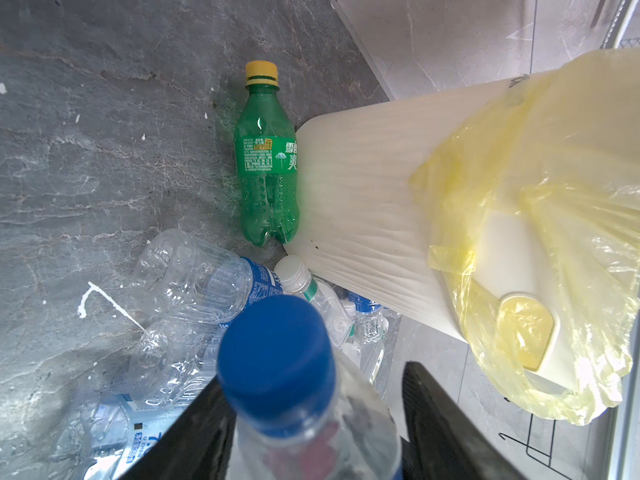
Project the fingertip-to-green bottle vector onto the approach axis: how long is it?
Around 19.1 cm forward.
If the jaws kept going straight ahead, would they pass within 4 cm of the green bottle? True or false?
False.
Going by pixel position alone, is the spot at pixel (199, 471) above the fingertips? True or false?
False.
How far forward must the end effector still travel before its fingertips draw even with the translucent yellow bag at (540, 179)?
Roughly 9.3 cm ahead of the tips.
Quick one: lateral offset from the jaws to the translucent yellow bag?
Probably 13.3 cm to the right.
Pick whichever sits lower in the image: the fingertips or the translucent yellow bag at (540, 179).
The fingertips are lower in the image.
